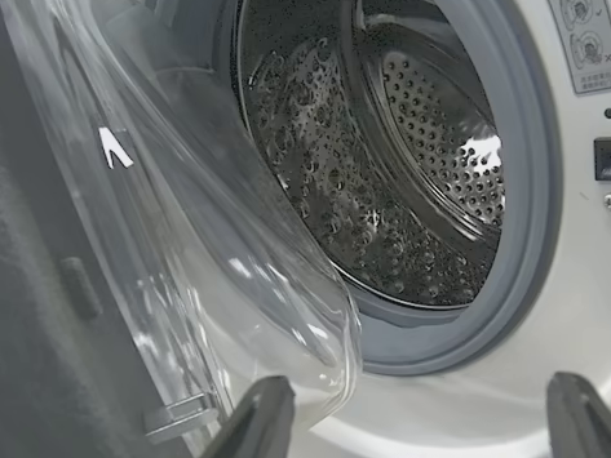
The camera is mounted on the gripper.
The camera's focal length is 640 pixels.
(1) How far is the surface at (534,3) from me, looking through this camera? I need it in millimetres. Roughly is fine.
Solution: 301mm.
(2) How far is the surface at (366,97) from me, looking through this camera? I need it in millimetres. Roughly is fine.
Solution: 748mm.
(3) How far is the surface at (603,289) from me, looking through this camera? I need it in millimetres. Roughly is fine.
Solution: 331mm.
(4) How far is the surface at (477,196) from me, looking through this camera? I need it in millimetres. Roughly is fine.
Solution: 710mm.
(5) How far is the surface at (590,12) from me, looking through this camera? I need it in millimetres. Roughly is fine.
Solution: 284mm.
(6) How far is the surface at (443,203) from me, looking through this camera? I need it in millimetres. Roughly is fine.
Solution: 740mm.
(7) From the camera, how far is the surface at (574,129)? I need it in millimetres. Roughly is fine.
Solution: 311mm.
